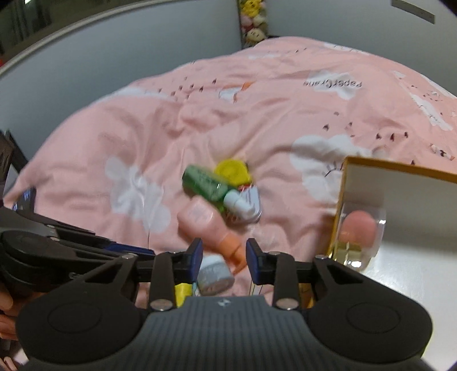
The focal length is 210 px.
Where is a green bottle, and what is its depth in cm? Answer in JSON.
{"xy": [205, 183], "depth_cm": 27.4}
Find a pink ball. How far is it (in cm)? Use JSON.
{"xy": [359, 227], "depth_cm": 21.3}
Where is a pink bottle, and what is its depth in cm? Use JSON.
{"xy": [199, 219], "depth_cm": 25.0}
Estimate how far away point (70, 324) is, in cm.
3.7
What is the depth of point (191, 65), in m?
0.67
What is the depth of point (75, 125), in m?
0.28
